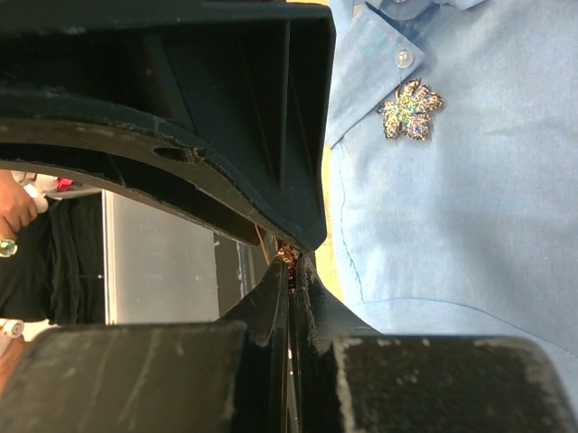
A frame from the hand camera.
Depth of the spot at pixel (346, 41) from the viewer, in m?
0.23m
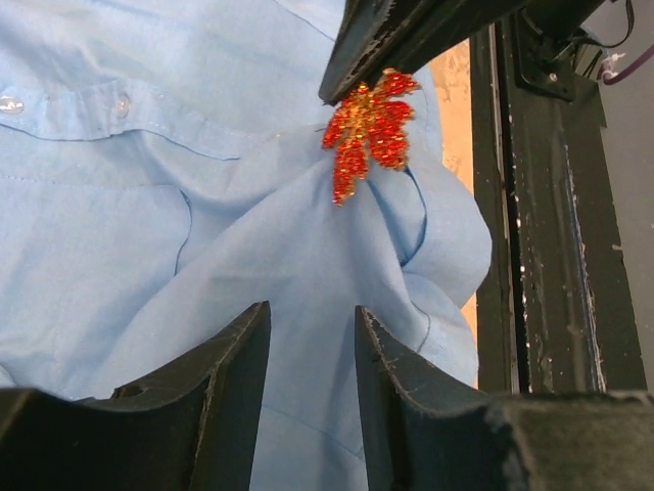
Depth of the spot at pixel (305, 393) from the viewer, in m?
0.18m
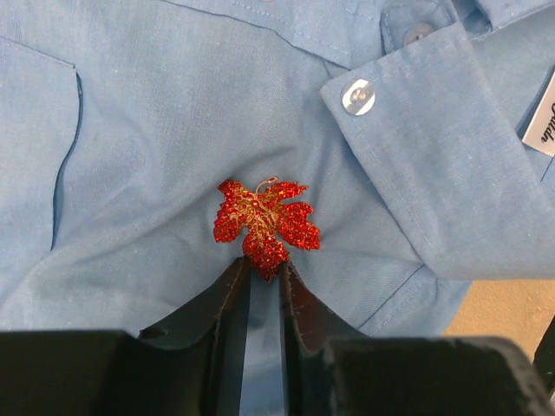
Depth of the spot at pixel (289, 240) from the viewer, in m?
0.14m
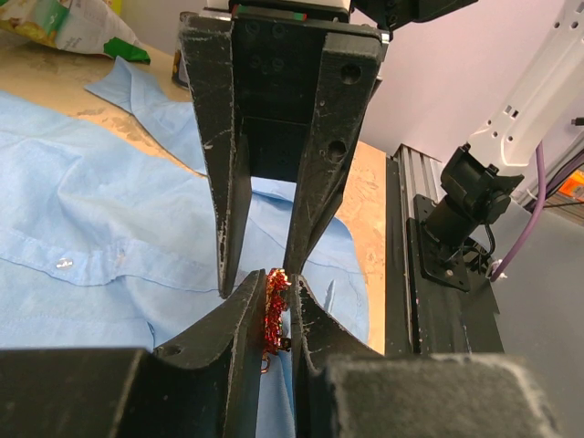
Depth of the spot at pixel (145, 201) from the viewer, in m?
0.39m
